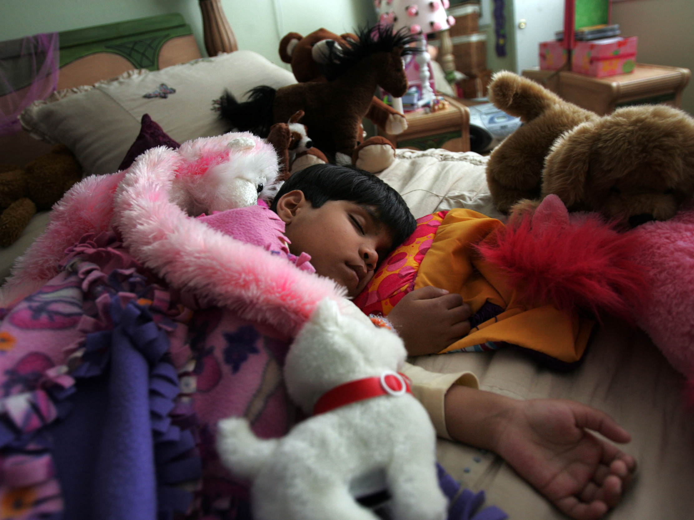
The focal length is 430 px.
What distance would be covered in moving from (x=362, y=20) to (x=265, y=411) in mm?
2714

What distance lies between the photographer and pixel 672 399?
1.91ft

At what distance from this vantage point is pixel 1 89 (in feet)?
5.15

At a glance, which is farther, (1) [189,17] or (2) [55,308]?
(1) [189,17]

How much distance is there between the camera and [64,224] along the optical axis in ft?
2.67

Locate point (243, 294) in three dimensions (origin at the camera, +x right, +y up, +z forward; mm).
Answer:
(-128, -43, 538)

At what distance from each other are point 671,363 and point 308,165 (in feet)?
3.48

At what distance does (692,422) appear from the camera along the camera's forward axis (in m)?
0.53

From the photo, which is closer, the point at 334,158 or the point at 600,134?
the point at 600,134

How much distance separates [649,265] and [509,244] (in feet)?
0.68

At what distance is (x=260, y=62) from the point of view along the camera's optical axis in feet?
5.85

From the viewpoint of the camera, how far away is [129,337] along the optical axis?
1.71 ft

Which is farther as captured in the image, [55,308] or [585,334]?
[585,334]

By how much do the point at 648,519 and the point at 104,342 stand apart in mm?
641

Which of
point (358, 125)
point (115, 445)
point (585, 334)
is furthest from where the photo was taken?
point (358, 125)

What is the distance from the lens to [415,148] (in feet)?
6.79

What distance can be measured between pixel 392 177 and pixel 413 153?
0.86ft

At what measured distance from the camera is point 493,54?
291 centimetres

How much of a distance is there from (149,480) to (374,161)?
1.21m

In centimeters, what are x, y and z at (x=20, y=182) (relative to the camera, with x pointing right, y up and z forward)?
(-97, 23, 132)

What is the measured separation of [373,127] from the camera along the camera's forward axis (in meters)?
2.49

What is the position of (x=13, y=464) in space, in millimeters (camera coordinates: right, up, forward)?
(-310, -190, 410)

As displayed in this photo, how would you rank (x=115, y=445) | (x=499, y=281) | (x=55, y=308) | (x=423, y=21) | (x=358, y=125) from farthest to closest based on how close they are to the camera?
1. (x=423, y=21)
2. (x=358, y=125)
3. (x=499, y=281)
4. (x=55, y=308)
5. (x=115, y=445)
